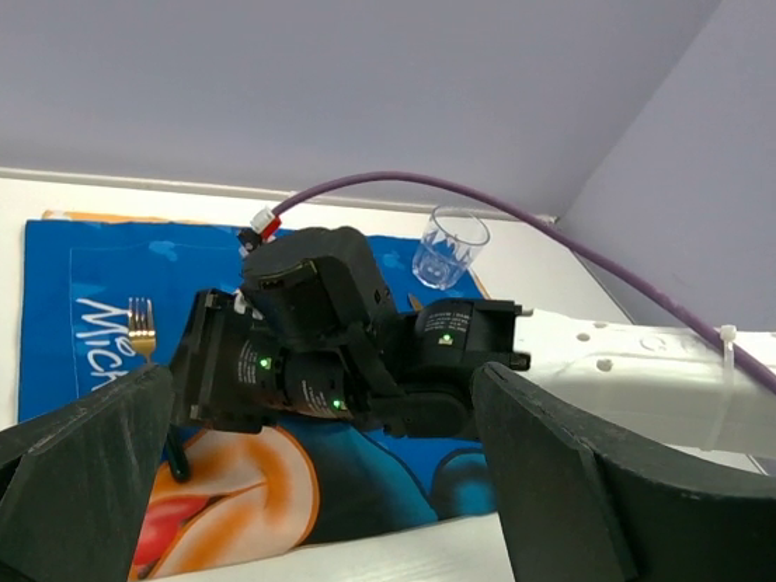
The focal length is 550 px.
L/R of the fork at [141, 327] w.r.t. gripper ... left
axial distance tip to the fork at [141, 327] ... 9.4 inches
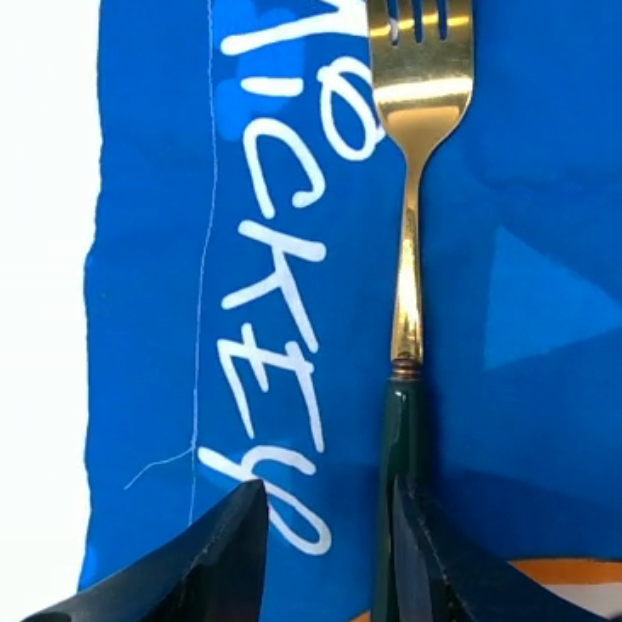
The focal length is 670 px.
L/R of the dark handle w.r.t. gripper ... right
axial distance tip to the dark handle ... 0.4 inches
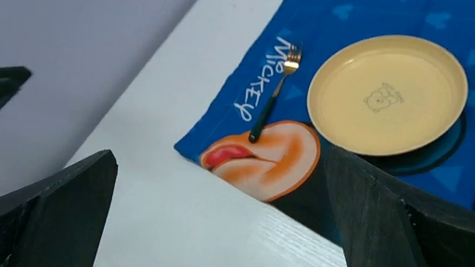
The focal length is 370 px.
L/R of the yellow plate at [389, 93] w.r.t. gripper ... right
axial distance tip to the yellow plate ... 10.1 inches
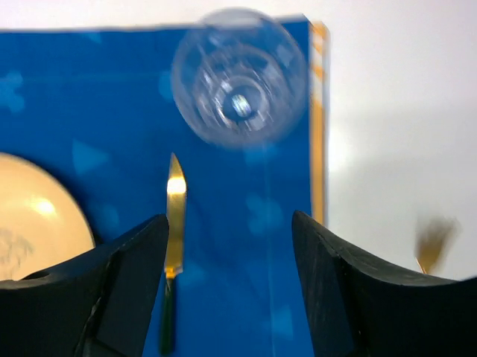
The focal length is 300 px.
L/R of the dark handle w.r.t. gripper ... left
axial distance tip to the yellow plate at [45, 230] ... 2.3 inches
